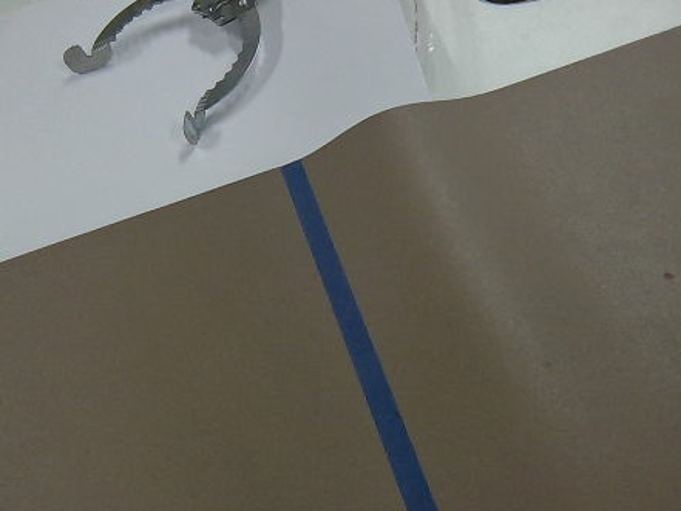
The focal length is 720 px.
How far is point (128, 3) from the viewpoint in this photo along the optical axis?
0.57m

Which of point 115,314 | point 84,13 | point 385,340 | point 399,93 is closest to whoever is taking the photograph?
point 385,340

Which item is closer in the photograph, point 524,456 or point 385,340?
point 524,456

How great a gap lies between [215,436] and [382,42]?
12.51 inches

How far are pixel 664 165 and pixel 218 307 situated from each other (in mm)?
197

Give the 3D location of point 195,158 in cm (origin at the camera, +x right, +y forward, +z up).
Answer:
(-9.5, 47.6, 6.4)

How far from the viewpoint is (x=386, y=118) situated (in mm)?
338

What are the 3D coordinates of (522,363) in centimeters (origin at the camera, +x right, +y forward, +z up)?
(6.8, 26.8, -4.1)

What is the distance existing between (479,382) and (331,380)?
5.6 cm

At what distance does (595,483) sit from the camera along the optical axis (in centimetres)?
24.1

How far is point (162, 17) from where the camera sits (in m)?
0.55

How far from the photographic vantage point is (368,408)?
0.27 metres

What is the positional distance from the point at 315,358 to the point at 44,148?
315 mm

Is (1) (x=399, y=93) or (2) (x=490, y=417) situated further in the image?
(1) (x=399, y=93)

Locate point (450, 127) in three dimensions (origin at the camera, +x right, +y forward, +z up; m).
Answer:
(0.050, 0.333, 0.058)

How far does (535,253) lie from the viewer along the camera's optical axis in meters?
0.29

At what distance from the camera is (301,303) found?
0.30 m

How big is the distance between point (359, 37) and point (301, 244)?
24.2cm

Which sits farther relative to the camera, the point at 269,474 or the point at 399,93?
the point at 399,93

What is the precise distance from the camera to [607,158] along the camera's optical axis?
0.31 m

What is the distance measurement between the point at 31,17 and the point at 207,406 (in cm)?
43.4

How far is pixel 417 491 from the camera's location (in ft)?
0.81

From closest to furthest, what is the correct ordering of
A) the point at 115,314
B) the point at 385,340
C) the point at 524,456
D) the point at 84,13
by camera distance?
1. the point at 524,456
2. the point at 385,340
3. the point at 115,314
4. the point at 84,13
